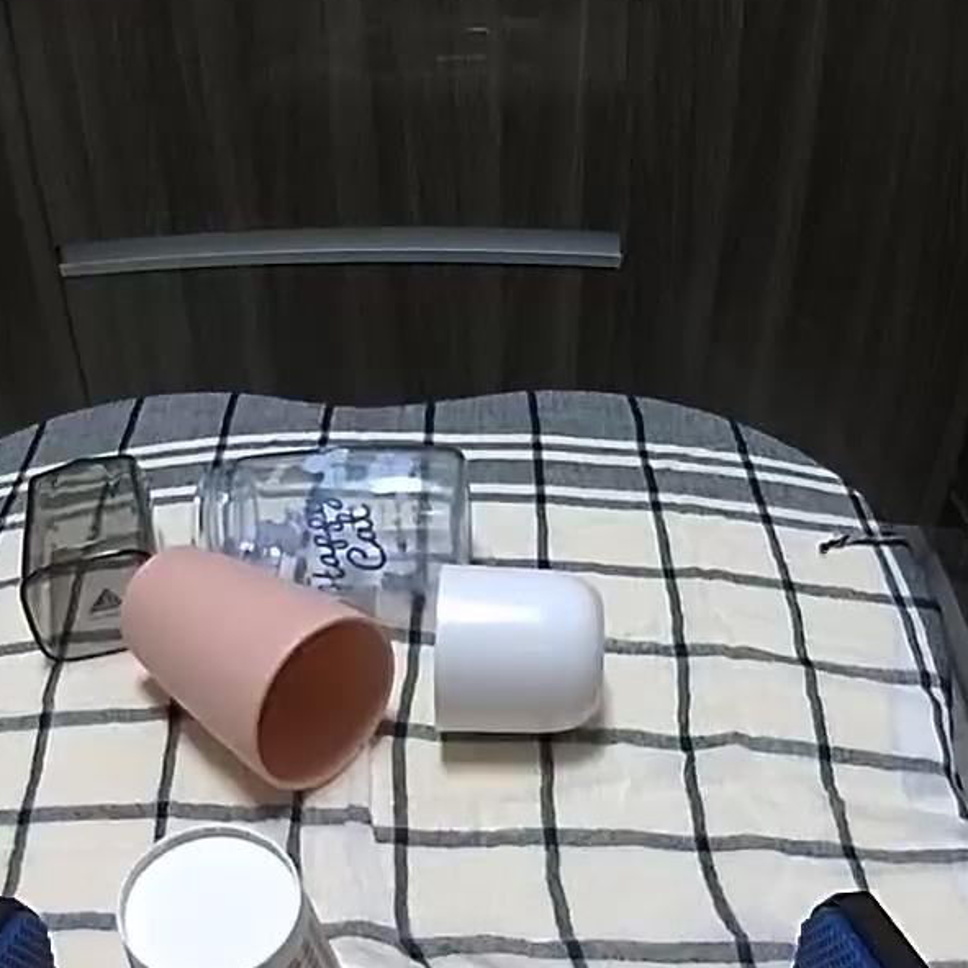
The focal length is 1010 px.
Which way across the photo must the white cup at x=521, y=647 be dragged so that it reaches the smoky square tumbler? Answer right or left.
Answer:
left
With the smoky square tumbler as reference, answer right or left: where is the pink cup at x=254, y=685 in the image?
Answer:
right
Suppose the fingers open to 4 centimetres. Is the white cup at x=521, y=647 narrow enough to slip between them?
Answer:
no
